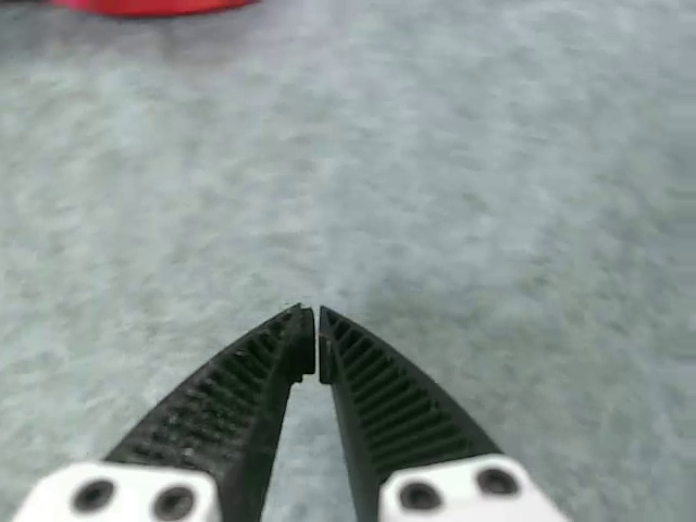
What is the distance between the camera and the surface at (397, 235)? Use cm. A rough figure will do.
15
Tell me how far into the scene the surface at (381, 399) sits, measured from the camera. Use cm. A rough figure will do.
10
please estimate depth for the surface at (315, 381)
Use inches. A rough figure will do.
6
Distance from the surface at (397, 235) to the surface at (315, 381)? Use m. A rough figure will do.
0.05
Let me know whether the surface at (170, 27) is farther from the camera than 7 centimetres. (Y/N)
Y
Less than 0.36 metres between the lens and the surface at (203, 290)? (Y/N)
Y
